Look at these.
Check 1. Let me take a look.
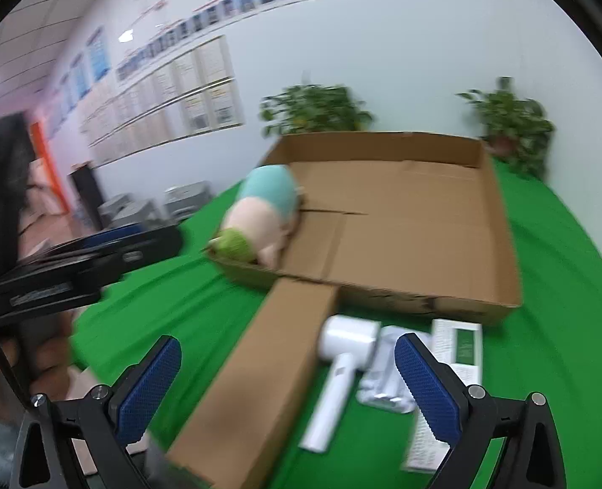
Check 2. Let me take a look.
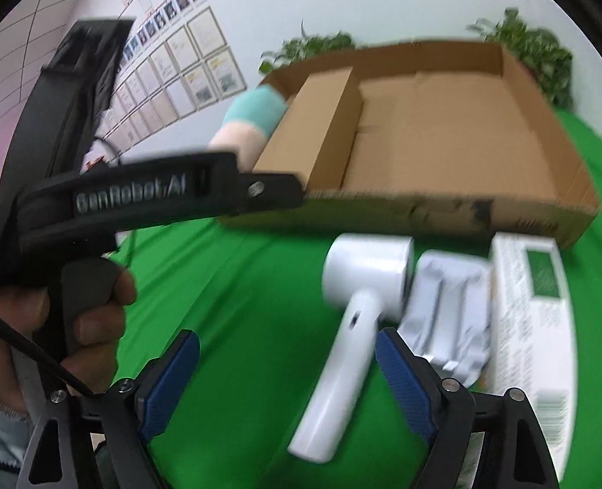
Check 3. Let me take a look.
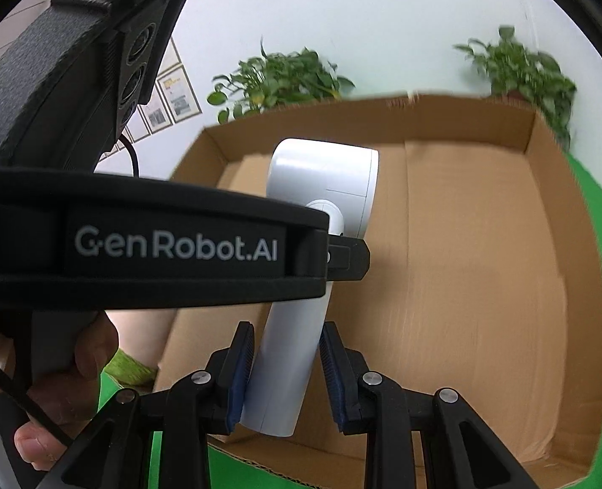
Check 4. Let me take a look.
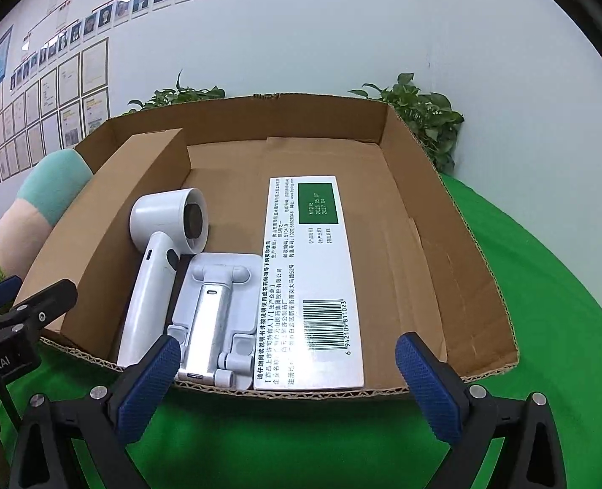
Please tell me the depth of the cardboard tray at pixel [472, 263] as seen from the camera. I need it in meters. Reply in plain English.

The camera is 0.174 metres from the cardboard tray at pixel [472, 263].

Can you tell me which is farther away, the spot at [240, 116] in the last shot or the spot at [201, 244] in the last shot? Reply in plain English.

The spot at [240, 116] in the last shot is the farther one.

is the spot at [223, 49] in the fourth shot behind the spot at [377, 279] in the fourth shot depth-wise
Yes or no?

Yes.

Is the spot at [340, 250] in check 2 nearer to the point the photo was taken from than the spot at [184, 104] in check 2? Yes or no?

Yes.

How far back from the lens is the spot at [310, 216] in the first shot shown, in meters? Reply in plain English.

Around 0.400 metres.

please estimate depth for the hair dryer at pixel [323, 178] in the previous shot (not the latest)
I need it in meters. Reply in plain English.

That's 0.118 metres.

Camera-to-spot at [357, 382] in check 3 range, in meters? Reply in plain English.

Roughly 0.078 metres from the viewpoint.

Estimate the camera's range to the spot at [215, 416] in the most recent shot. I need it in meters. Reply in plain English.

Looks like 0.148 metres.

